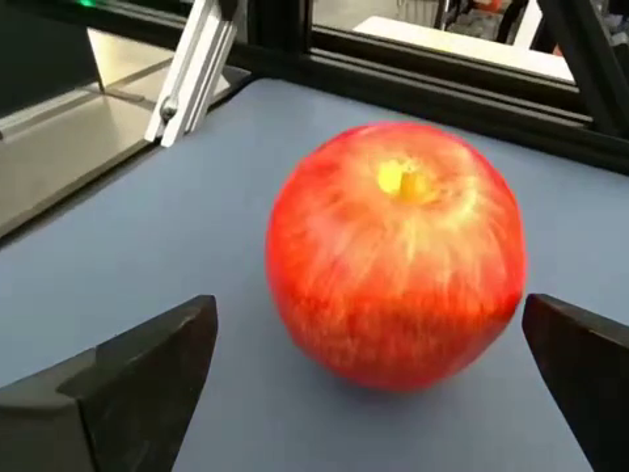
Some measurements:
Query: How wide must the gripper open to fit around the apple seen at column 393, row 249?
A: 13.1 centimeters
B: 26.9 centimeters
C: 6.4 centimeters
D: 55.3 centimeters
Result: C
